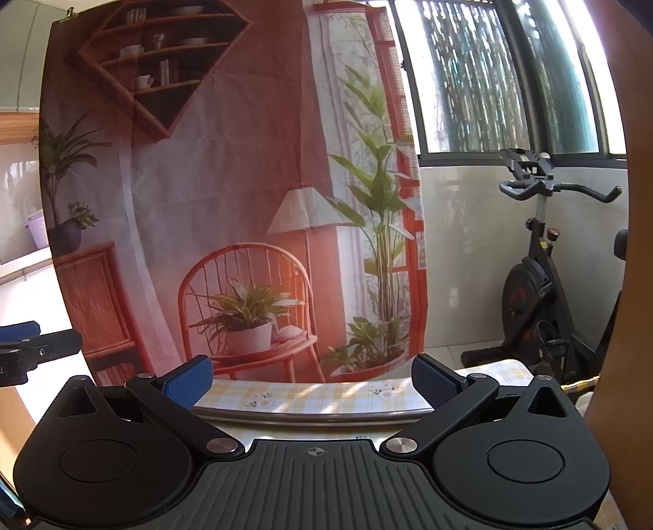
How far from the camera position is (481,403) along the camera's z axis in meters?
0.068

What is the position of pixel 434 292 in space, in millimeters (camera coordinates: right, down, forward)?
(640, 39, 1508)

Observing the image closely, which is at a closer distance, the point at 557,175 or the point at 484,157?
the point at 557,175

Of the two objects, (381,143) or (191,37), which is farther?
(381,143)

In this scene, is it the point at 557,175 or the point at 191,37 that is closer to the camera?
the point at 191,37

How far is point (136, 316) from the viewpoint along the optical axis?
74.4 cm

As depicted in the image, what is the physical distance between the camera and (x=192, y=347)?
83.9cm

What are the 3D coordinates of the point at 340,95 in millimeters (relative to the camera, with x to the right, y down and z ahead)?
(93, -618, 851)

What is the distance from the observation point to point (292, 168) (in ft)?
2.756

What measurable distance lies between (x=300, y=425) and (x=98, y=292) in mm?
628

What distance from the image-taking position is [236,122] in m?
0.744

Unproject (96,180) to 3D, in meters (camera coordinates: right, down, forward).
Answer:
(-0.570, -0.276, 0.619)

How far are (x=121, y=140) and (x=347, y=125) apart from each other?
0.682 metres

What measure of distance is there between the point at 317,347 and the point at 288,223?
42.9 cm

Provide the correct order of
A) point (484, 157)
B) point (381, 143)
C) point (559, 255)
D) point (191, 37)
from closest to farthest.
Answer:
1. point (191, 37)
2. point (381, 143)
3. point (559, 255)
4. point (484, 157)

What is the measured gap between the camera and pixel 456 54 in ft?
4.022

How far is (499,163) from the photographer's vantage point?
50.53 inches

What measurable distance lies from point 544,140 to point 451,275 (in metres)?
1.009

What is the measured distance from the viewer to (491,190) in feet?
4.298

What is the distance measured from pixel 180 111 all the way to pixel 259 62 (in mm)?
279

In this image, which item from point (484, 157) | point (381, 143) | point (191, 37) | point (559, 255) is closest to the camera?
point (191, 37)

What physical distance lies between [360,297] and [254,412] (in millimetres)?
595

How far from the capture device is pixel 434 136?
1.417 metres
